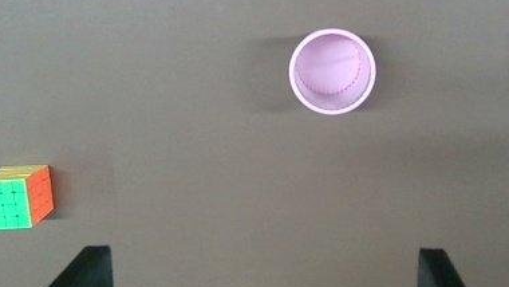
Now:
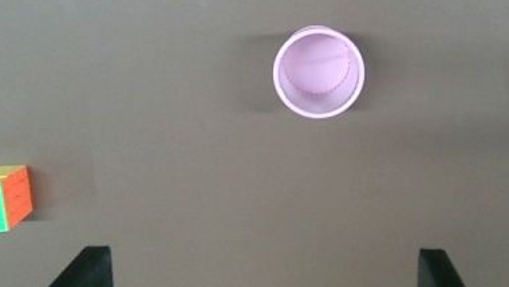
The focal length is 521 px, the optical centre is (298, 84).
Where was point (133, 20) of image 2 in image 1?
[153, 24]
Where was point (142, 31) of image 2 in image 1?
[162, 35]
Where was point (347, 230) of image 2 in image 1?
[358, 226]
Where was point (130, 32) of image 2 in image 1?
[150, 36]
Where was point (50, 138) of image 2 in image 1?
[72, 138]
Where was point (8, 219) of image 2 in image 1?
[32, 216]
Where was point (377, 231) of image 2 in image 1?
[387, 227]
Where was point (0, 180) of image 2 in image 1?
[24, 178]
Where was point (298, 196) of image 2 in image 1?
[310, 194]
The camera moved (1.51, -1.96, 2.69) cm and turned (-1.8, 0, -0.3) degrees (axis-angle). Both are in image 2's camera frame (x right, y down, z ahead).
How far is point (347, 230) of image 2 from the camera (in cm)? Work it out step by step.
Match in image 1: (358, 226)
Lens distortion: small
Corrected for the turn = (358, 226) rotated by (1.8, 0, 0.3) degrees = (357, 209)
Parallax in y = 209 - 230 = -21 px
Pixels from centre = 209 - 84 = 125 px
Depth = (focal length * move down - pixels from centre * move ahead) / parallax = (521 * (-1.96) - 125 * 2.69) / (-21) = (-1021.16 - 336.25) / (-21) = -1357.41 / (-21) = 64.6 cm
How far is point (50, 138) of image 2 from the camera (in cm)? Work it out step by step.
Match in image 1: (72, 138)
Lens distortion: small
Corrected for the turn = (72, 138) rotated by (1.8, 0, 0.3) degrees = (72, 120)
Parallax in x = 72 - 50 = 22 px
Pixels from centre = 72 - 298 = -226 px
Depth = (focal length * move right - pixels from centre * move ahead) / parallax = (521 * 1.51 - (-226) * 2.69) / 22 = (786.71 - (-607.94)) / 22 = 1394.65 / 22 = 63.4 cm
